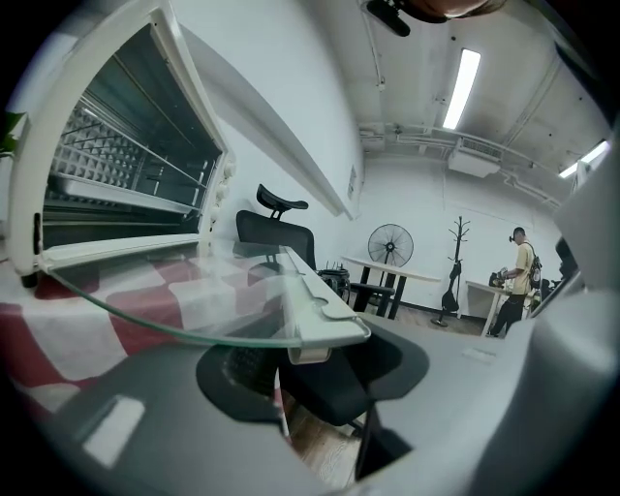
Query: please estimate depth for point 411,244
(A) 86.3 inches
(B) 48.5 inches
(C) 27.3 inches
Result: A
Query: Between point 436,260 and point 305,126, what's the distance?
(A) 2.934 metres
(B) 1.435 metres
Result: A
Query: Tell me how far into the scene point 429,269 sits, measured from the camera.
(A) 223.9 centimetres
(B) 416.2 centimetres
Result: A
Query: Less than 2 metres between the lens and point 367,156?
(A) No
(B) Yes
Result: A
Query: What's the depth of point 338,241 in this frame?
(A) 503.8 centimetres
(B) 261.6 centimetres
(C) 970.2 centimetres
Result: B
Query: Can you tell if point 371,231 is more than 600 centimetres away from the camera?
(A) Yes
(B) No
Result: B
